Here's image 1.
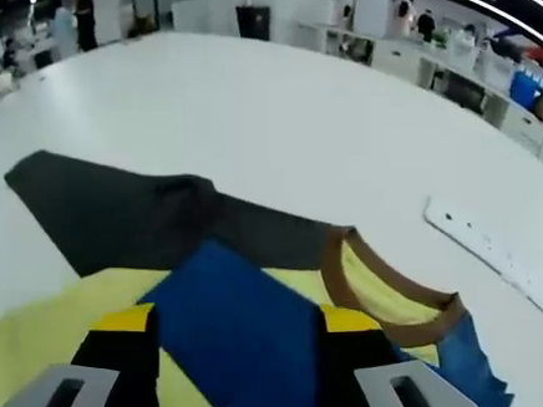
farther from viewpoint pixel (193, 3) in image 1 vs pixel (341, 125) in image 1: Pixel (193, 3) in image 1.
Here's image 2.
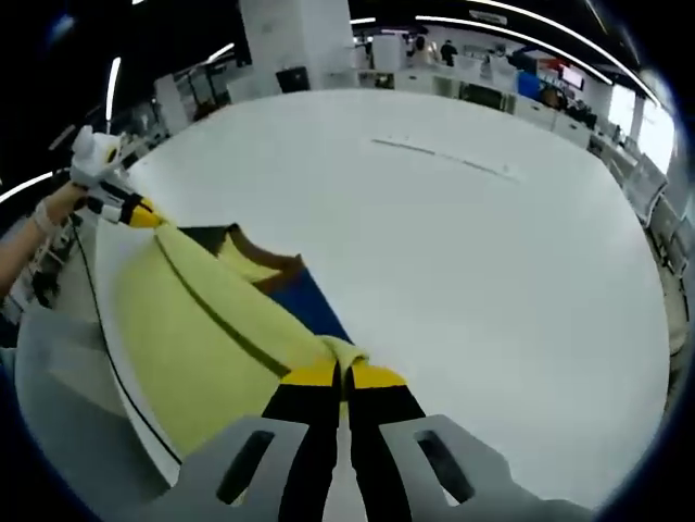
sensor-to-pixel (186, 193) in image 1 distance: 22.8 centimeters.
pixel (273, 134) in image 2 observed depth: 52.1 centimeters.
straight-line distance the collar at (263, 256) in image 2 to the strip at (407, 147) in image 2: 31.6 centimeters.
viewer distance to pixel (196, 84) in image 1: 50.8 centimeters.
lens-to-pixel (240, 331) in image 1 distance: 15.7 centimeters.
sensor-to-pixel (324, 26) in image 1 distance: 191.8 centimeters.
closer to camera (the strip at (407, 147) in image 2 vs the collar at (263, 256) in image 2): The collar.
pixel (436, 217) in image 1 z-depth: 25.9 centimeters.
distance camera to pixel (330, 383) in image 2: 8.7 centimeters.
